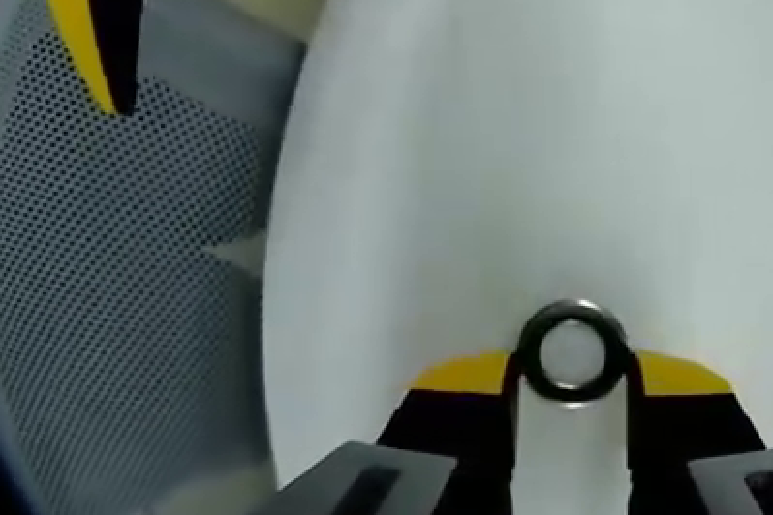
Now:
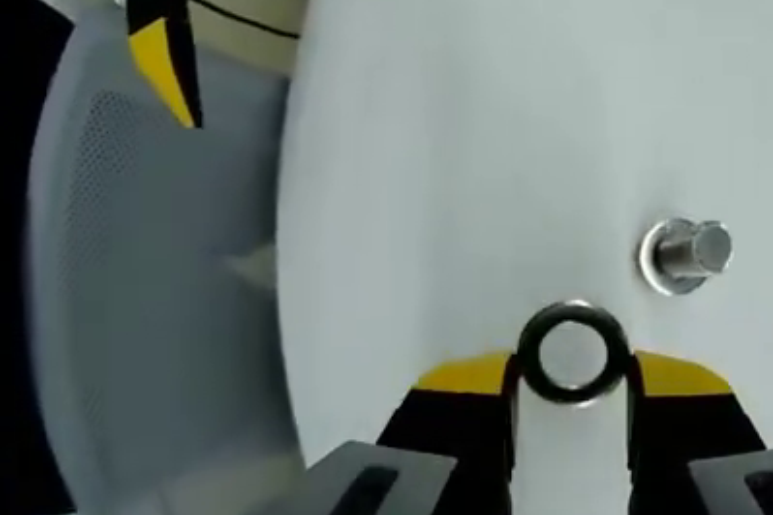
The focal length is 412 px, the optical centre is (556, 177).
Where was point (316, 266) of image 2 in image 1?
[318, 321]
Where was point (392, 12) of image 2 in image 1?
out of view
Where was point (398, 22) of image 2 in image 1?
out of view
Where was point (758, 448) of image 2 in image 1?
on the gripper
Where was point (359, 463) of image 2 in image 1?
on the gripper
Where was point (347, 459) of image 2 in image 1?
on the gripper
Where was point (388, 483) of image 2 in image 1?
on the gripper
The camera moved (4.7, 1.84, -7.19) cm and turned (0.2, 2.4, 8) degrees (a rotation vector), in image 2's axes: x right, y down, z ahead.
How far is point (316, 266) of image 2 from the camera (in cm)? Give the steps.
In image 1: (318, 321)
Lens distortion: too large to triangulate
Depth by eye ≈ 20.1 cm
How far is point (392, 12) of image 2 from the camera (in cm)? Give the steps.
In image 1: out of view, so can't triangulate
Depth by eye ≈ 23.7 cm
